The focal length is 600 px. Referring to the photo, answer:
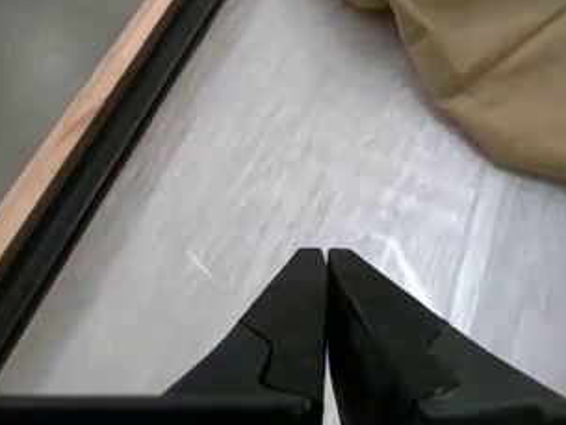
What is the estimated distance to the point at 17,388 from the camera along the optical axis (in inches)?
10.16

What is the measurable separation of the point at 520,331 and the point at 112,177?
8.27 inches

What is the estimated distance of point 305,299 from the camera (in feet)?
0.270

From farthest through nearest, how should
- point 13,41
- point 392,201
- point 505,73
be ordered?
point 13,41, point 505,73, point 392,201

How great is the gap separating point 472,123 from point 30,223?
22.9 centimetres

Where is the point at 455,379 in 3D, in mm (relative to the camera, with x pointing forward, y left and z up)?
(62, -18, -17)

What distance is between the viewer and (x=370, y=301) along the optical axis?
8.2cm

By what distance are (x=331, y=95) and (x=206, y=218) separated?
0.100m

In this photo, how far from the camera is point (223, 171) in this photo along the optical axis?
0.307 m

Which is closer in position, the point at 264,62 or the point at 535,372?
the point at 535,372

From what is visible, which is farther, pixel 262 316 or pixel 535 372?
pixel 535 372

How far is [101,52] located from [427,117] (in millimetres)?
1144

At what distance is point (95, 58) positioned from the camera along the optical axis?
4.298 feet

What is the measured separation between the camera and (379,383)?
0.235ft

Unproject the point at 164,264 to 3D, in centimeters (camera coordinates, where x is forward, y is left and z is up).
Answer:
(28.5, 5.6, -2.4)

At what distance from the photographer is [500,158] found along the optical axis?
1.044 feet

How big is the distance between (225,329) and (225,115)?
11.4 cm

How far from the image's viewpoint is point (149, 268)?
0.284 metres

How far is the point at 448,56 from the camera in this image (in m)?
0.325

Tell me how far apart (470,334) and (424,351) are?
229 mm

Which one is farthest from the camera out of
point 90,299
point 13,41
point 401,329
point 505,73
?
point 13,41

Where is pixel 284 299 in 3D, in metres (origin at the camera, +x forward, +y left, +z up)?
(0.082, 0.000, -0.012)

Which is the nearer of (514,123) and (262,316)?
(262,316)
